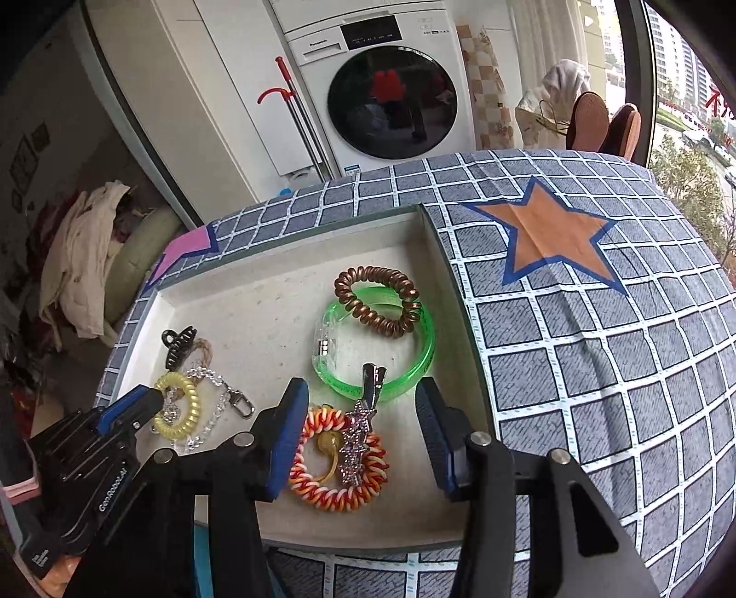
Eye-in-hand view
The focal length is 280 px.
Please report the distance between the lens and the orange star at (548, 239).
7.3 inches.
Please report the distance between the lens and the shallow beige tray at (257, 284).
9.6 inches.
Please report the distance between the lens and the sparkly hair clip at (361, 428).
5.0 inches.
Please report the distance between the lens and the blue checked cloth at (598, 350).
4.9 inches.
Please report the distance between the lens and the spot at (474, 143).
37.5 inches.
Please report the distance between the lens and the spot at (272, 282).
9.5 inches.
